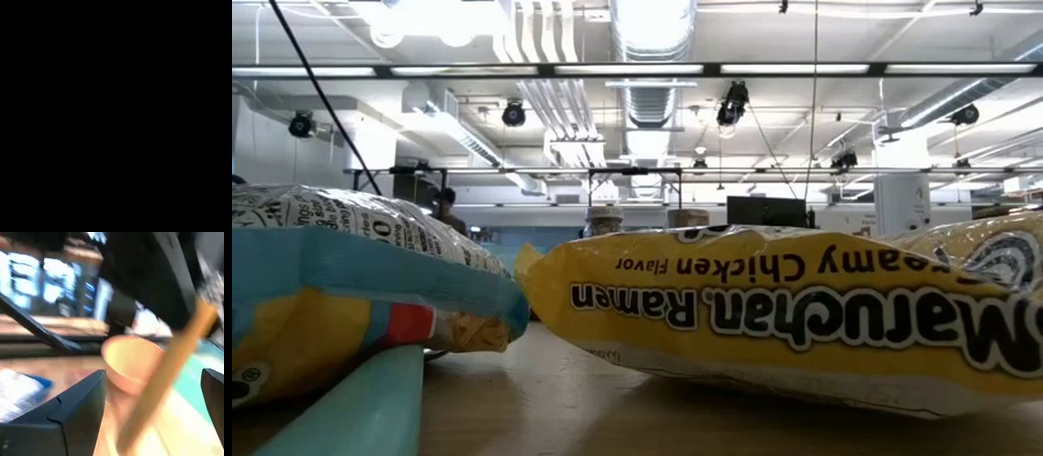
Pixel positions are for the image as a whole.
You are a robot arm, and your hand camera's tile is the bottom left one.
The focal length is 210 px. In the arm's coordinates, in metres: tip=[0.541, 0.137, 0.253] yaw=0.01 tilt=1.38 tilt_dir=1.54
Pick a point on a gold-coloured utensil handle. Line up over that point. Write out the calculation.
Gold-coloured utensil handle: at (165, 375)
Spot straight below the gripper: (159, 380)
Error right in the picture ≈ -0.001 m
Error up in the picture ≈ -0.011 m (measured parallel to the ground, though from here the point appears above the landing spot)
Picture right, in the arm's axes = (cos(yaw), sin(yaw)) = (cos(0.01), sin(0.01)) = (1.000, 0.010)
Picture up, in the arm's axes = (-sin(yaw), cos(yaw)) = (-0.010, 1.000)
Move = error right × picture right + error up × picture up = -0.001 × (1.000, 0.010) + (-0.011) × (-0.010, 1.000) = (-0.001, -0.011) m
Goal = tip + move = (0.541, 0.137) + (-0.001, -0.011) = (0.540, 0.126) m
Distance to move = √((-0.001)² + (-0.011)²) = 0.011 m
Lined up before the move (within 0.02 m)? 0.011 < 0.02, so yes
